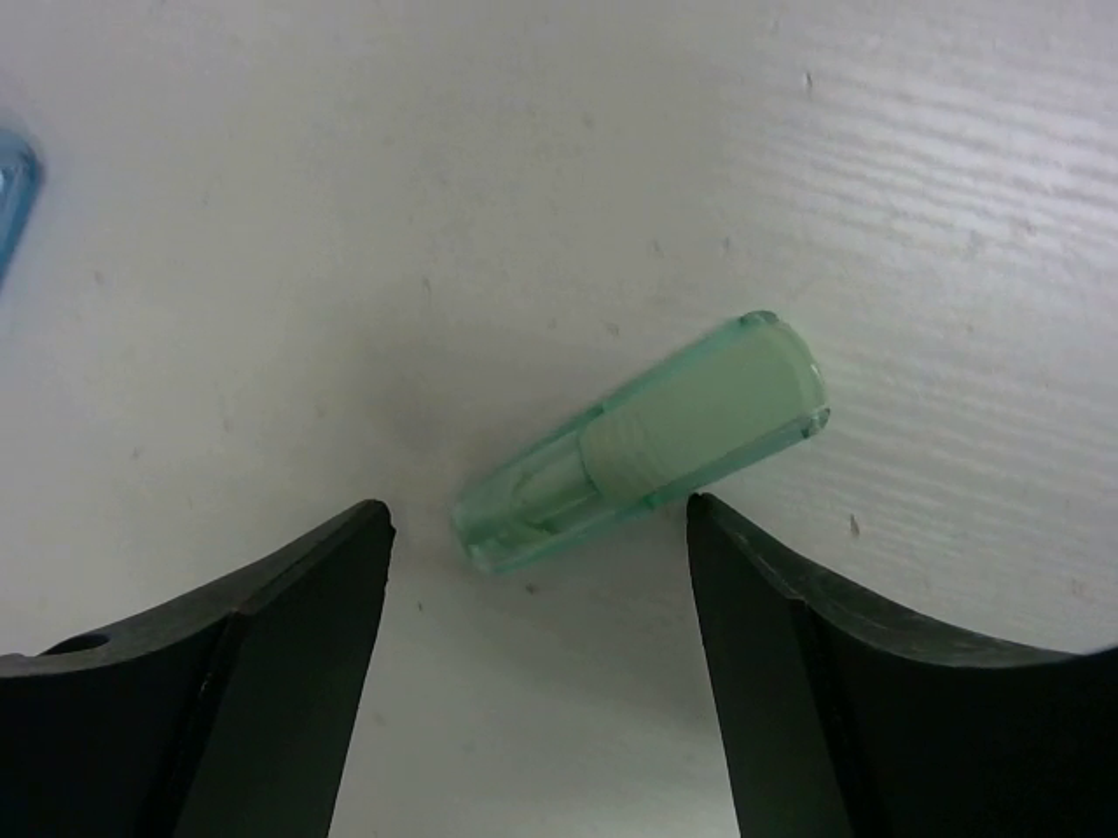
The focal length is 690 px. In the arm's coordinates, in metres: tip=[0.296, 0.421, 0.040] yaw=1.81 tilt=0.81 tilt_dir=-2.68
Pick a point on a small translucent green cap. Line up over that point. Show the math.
Small translucent green cap: pixel (645, 446)
Where the gripper would land: (546, 506)
Offset right in the picture ≈ 0.023 m
Offset up in the picture ≈ 0.013 m
Picture right, in the arm's axes = (cos(yaw), sin(yaw)) = (cos(1.81), sin(1.81)) = (-0.237, 0.972)
Picture up, in the arm's axes = (-sin(yaw), cos(yaw)) = (-0.972, -0.237)
Move = offset right * picture right + offset up * picture up = 0.023 * (-0.237, 0.972) + 0.013 * (-0.972, -0.237) = (-0.018, 0.019) m
New position = tip + move = (0.296, 0.421) + (-0.018, 0.019) = (0.278, 0.440) m
Distance to move = sqrt((-0.018)^2 + 0.019^2) = 0.026 m
Lined up to begin with (within 0.02 m)? 0.026 >= 0.02, so no
